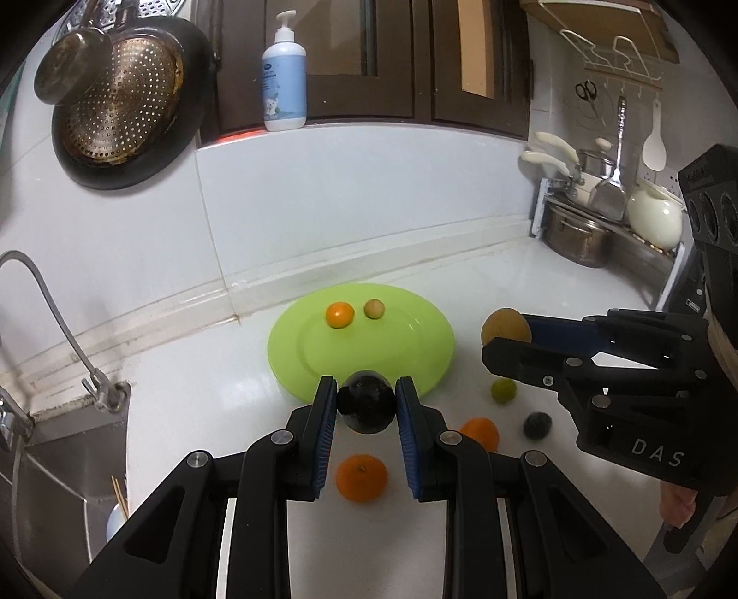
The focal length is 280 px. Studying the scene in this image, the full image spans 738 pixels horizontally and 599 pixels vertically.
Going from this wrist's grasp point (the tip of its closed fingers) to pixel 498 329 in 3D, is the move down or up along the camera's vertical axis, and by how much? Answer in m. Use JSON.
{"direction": "up", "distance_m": 0.026}

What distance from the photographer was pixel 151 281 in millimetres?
310

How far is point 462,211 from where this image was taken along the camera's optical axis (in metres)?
0.52

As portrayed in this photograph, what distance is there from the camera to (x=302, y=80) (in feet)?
0.90

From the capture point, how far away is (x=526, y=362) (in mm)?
109

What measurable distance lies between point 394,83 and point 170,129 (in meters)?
0.37

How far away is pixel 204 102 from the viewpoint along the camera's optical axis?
0.22 metres

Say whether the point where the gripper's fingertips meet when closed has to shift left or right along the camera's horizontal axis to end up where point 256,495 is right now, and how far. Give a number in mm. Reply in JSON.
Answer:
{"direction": "left", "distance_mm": 26}

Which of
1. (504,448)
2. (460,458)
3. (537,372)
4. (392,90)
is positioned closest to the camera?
(460,458)

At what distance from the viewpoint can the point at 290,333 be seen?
34.2 cm

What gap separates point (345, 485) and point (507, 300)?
370 millimetres

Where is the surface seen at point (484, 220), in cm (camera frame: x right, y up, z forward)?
(26.0, 20.1, 56.0)

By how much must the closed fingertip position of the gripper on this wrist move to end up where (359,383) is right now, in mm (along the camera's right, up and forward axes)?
(-2, 6, -18)

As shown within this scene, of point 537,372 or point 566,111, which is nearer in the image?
point 537,372

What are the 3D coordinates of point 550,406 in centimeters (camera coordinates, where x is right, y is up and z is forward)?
(20.8, -10.5, 25.6)

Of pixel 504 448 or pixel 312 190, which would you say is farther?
pixel 312 190

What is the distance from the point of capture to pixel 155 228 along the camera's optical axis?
11.06 inches

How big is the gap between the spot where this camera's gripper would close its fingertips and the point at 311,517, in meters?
0.15

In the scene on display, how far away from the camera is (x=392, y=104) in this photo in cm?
39.6

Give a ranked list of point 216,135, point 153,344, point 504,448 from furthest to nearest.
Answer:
point 153,344 → point 216,135 → point 504,448

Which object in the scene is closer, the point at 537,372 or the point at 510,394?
the point at 537,372

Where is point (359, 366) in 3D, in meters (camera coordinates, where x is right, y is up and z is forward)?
(-0.007, -0.060, 0.312)

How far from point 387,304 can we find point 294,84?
1.092 feet

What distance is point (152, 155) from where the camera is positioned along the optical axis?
21.3cm

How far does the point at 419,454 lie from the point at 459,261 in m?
0.50

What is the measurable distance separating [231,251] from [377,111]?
332mm
